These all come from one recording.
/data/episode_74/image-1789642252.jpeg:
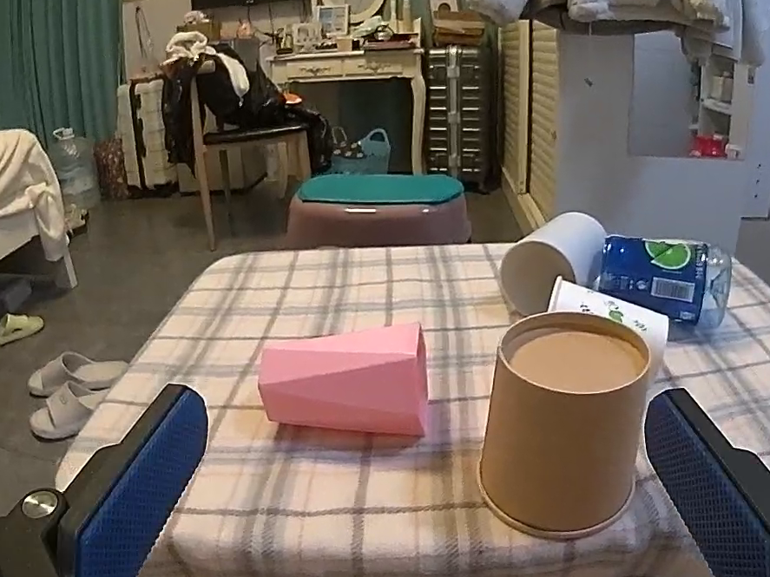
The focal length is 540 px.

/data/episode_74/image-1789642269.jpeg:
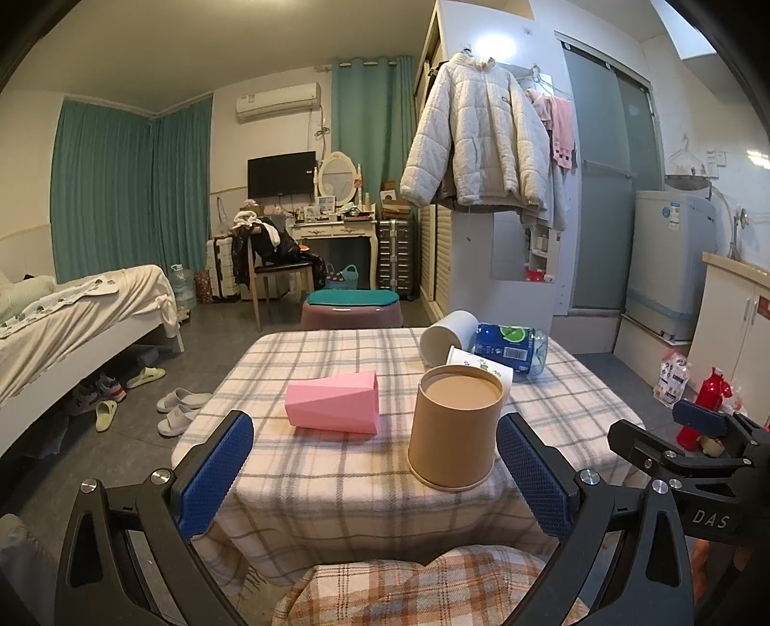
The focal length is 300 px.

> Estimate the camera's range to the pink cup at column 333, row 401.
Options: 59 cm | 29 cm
29 cm
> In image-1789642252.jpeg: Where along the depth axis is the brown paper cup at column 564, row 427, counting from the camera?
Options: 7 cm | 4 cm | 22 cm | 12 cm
22 cm
